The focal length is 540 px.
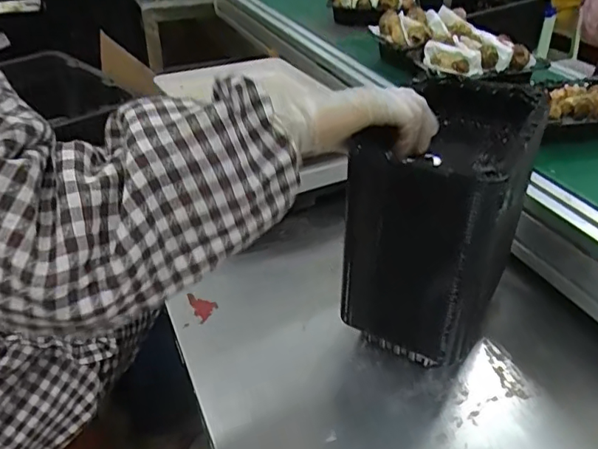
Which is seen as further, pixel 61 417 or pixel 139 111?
pixel 61 417

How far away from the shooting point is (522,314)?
607 mm

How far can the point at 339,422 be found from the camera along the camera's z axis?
1.608ft

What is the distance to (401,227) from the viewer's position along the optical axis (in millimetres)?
473

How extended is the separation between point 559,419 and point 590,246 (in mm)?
169

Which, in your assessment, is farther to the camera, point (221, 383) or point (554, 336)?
point (554, 336)

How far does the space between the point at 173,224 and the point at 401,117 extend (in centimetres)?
20.9

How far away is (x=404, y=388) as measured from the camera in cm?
52.0

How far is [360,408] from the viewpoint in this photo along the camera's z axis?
502 millimetres

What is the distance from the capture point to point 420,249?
0.470 metres

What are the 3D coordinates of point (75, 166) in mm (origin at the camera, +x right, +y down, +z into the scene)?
(-136, -35, 331)

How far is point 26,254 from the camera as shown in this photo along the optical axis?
305 mm

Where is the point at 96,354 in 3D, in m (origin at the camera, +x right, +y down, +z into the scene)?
(-0.221, 0.141, 0.593)

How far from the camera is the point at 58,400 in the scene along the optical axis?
22.11 inches

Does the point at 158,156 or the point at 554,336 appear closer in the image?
the point at 158,156

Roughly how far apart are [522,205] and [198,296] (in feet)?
1.168

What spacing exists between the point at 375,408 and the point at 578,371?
0.226 metres

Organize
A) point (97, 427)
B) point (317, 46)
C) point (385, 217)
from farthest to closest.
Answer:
point (317, 46), point (97, 427), point (385, 217)

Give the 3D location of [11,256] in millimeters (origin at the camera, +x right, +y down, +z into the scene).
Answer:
(-160, 18, 303)

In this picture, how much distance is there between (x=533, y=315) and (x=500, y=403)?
0.429 ft

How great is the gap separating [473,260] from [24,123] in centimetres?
35.4

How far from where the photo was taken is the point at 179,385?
94.8 cm

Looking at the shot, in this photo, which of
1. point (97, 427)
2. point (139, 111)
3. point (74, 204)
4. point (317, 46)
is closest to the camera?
point (74, 204)
